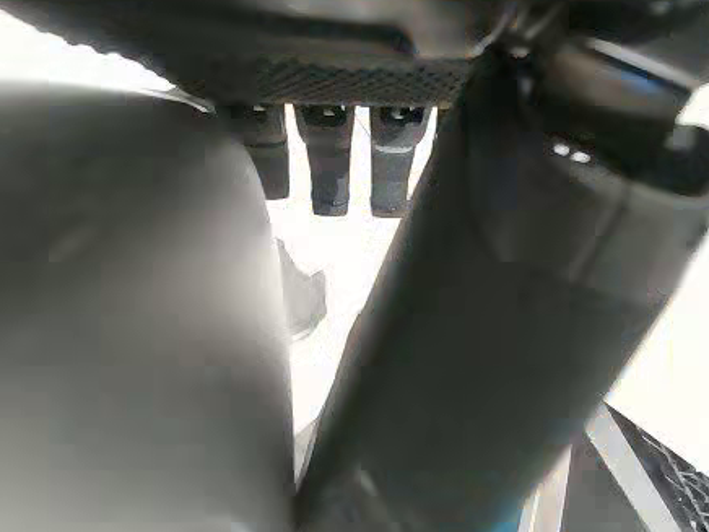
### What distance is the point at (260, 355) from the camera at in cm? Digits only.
8.1

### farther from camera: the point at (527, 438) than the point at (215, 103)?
no

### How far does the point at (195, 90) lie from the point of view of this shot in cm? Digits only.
7.4

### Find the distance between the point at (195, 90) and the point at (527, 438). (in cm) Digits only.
6.8

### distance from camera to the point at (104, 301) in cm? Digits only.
6.4

